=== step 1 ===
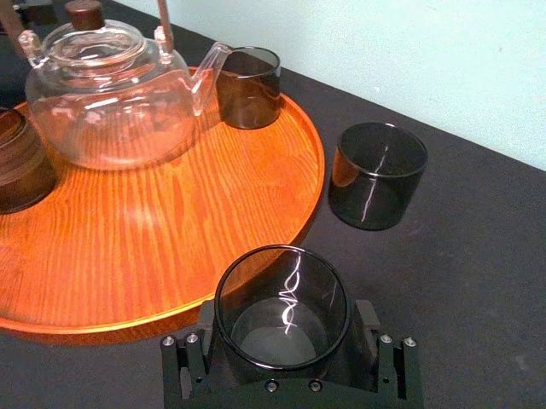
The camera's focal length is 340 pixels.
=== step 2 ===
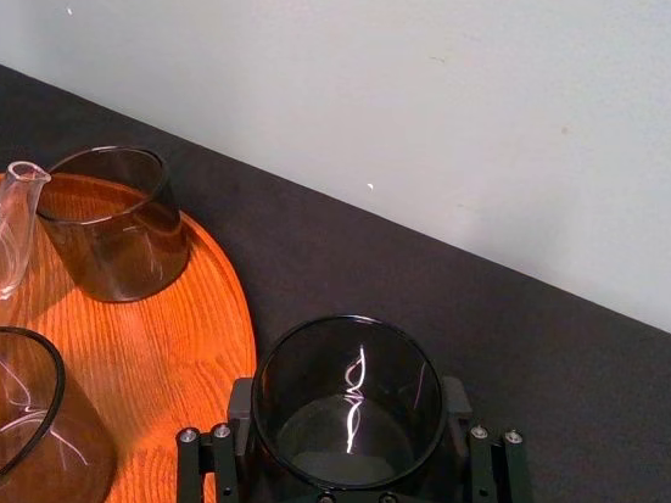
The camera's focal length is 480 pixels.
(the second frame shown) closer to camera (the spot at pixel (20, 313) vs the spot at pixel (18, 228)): The spot at pixel (18, 228).
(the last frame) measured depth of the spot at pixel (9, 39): 488 millimetres.
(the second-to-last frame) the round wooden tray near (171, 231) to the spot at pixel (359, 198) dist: 144 millimetres.
